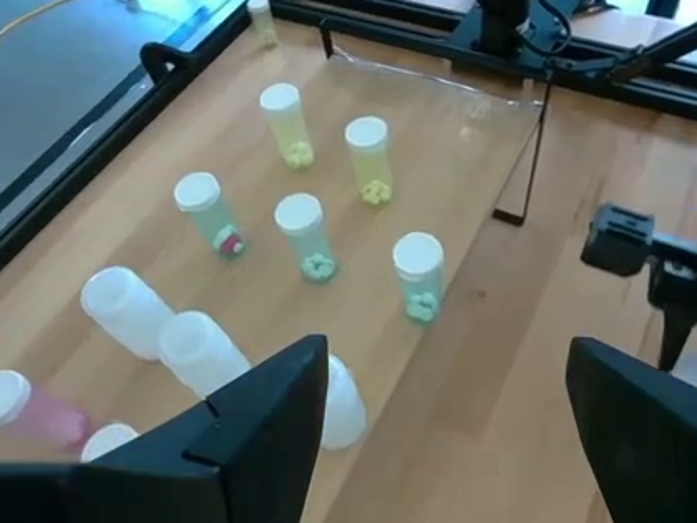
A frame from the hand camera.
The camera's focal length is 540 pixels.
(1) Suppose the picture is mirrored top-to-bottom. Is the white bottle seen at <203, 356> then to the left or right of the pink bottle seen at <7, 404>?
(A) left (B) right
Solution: (B)
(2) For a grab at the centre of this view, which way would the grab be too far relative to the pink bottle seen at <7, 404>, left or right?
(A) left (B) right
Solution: (B)
